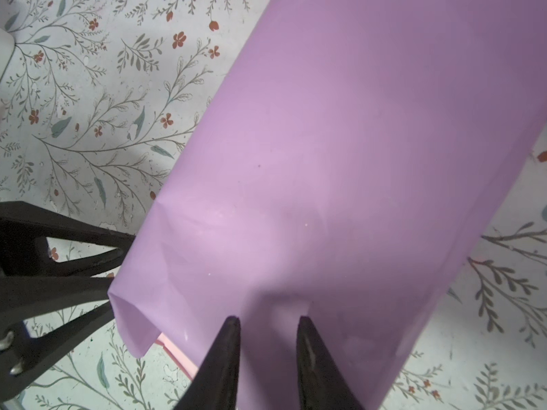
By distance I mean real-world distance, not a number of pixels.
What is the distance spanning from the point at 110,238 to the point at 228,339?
13.5cm

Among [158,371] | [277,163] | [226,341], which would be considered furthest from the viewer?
[158,371]

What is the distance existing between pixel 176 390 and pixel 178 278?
14.0cm

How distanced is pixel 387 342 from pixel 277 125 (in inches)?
3.61

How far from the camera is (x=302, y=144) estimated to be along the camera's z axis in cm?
9.8

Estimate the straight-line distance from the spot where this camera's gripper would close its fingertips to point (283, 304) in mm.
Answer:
12

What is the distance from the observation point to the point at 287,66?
0.10 metres

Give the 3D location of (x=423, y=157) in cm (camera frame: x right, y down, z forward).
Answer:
(5.6, -1.7, 8.7)

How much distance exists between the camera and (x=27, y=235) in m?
0.14

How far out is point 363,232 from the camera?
9.0cm

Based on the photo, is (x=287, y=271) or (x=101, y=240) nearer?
(x=287, y=271)

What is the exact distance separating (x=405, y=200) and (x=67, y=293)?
167 millimetres

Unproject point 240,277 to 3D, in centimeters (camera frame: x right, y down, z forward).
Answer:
(-1.5, 3.0, 10.2)

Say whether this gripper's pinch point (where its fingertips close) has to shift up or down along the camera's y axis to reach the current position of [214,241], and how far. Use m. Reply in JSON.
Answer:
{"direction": "up", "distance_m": 0.032}

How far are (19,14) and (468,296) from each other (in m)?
0.57

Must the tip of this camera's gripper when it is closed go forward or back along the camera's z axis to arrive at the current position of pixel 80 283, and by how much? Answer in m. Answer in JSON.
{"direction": "forward", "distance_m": 0.029}

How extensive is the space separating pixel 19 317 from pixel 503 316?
0.853ft

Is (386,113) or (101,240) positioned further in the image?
(101,240)

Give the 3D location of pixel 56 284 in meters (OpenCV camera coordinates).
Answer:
(-0.112, 0.038, 0.117)

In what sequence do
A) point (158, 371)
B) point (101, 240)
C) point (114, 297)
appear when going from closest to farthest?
point (114, 297) → point (101, 240) → point (158, 371)

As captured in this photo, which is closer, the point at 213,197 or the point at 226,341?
the point at 226,341

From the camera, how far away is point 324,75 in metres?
0.10

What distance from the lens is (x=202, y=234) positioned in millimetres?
108

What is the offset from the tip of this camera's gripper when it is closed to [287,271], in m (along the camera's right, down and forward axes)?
(0.009, -0.022, 0.001)

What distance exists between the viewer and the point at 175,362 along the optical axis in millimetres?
193

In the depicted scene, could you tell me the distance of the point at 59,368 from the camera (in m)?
0.22

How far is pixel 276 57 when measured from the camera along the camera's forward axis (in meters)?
0.10
